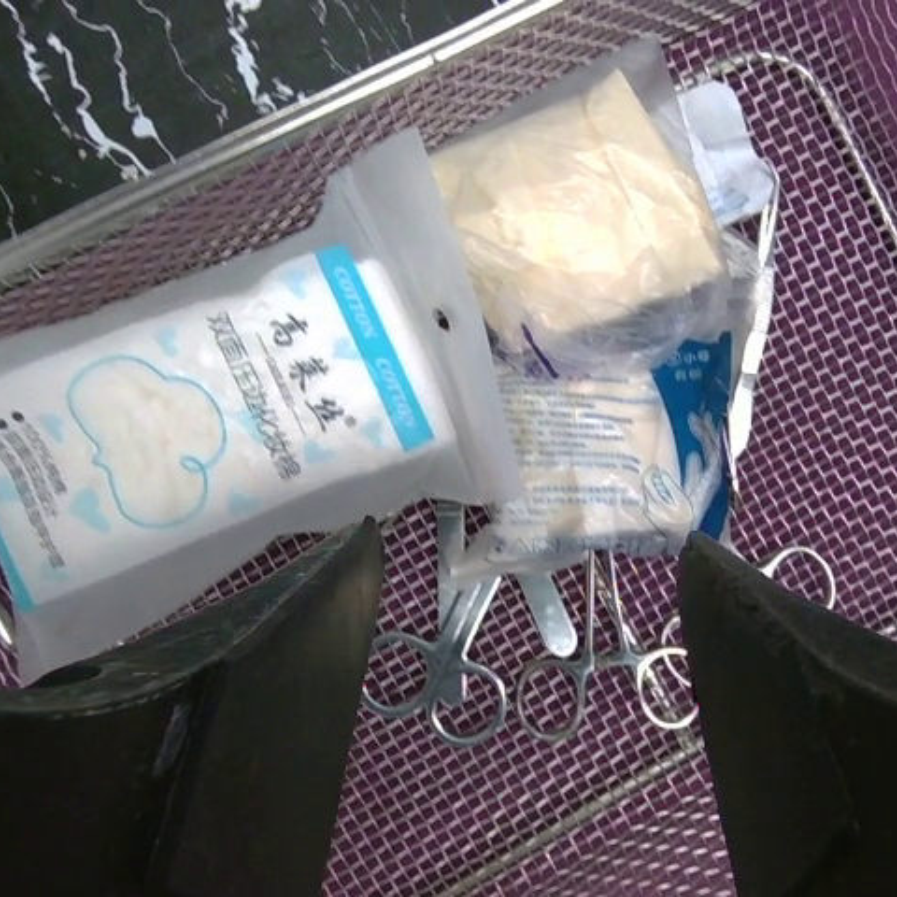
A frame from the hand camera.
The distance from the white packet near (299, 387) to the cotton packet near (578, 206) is 97 mm.
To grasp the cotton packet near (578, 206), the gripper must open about 75 mm.
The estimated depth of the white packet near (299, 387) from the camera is 202 mm.
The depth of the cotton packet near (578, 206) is 218 mm.
